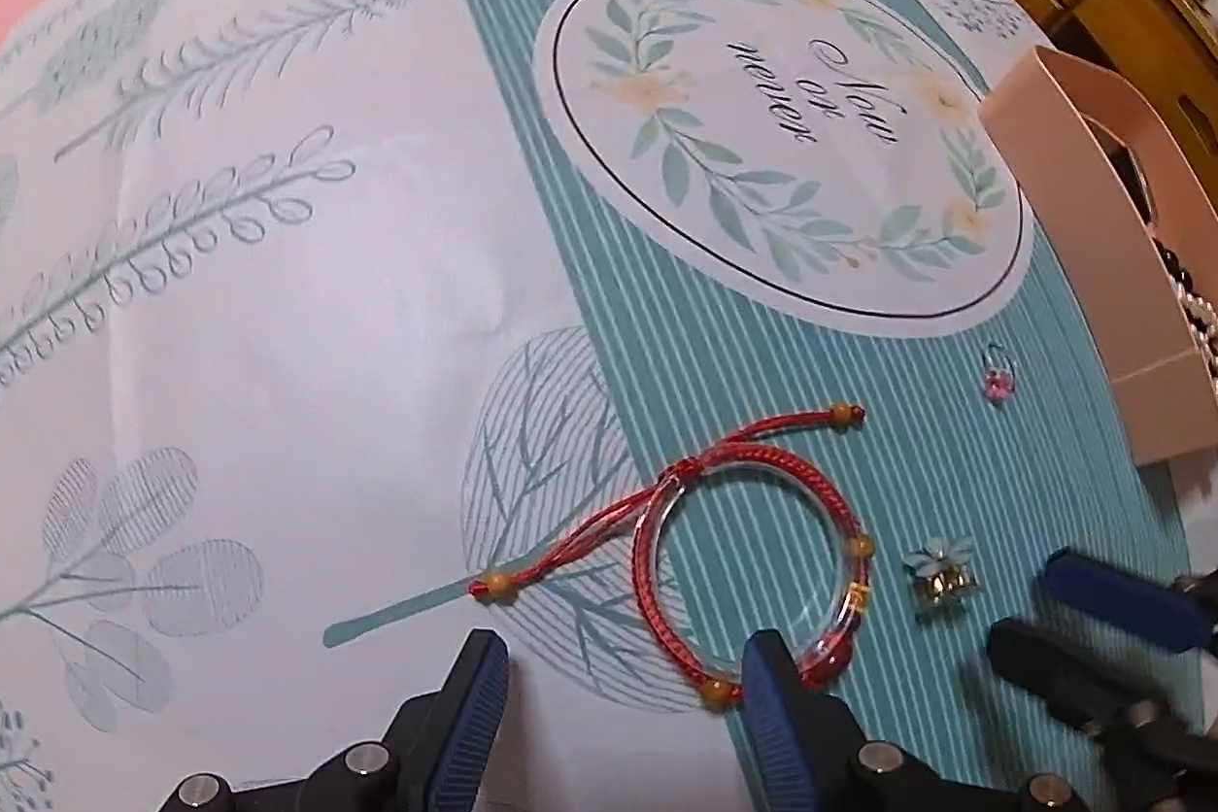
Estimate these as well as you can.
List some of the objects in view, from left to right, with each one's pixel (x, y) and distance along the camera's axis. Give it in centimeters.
1. red braided bracelet: [828, 654], 14.2 cm
2. small flower hair clip: [940, 569], 15.4 cm

